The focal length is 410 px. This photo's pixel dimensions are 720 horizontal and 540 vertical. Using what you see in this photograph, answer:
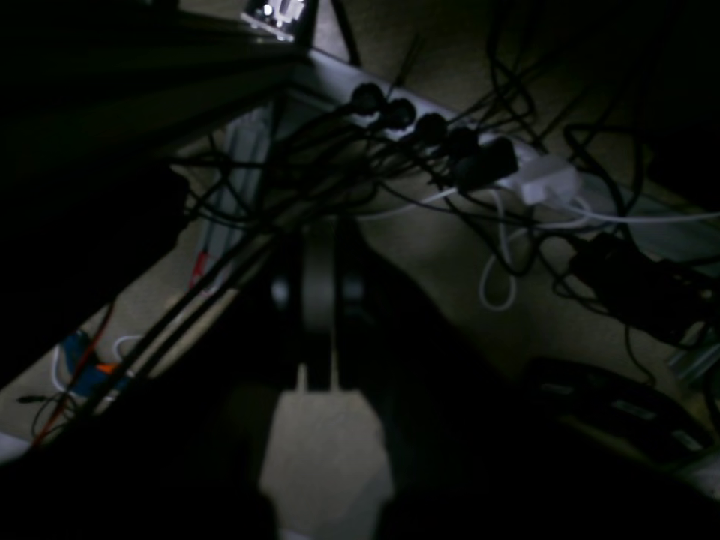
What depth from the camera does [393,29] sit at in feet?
1.729

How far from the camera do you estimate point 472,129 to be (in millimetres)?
563

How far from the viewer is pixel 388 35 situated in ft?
1.740

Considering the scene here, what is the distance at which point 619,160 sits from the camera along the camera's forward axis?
1.891ft

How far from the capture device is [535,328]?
688 millimetres

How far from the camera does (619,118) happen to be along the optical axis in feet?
1.820

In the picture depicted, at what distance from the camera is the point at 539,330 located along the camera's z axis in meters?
0.689

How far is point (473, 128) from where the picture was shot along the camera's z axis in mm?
565

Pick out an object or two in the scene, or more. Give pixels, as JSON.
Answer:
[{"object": "power strip", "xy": [418, 106]}]
